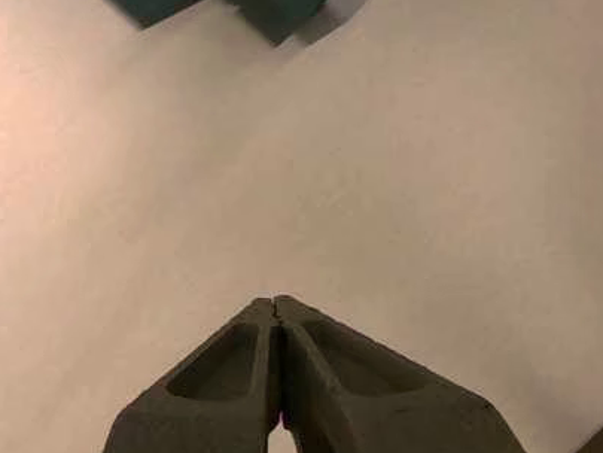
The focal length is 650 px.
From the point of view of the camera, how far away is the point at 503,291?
1.115 ft

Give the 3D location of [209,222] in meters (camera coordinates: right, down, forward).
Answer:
(-0.045, -0.002, 0.309)

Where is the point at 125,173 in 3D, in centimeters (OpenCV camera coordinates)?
(-8.4, -2.5, 29.9)

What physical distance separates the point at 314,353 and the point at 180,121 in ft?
0.707

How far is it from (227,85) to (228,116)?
0.015 m

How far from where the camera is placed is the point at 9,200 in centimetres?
29.2

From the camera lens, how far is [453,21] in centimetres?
31.3

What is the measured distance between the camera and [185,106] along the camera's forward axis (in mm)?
299

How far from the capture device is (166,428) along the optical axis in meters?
0.079

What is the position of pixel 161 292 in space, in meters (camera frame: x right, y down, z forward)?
(-0.069, 0.032, 0.311)

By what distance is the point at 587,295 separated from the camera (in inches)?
13.68

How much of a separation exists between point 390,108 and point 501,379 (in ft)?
0.498

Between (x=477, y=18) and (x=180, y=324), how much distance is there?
0.673 ft

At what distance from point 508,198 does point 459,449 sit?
0.271 meters

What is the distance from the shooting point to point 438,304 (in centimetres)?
33.5

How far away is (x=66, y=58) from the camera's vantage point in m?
0.286

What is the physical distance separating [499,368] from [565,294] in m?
0.051

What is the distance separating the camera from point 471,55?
317 mm
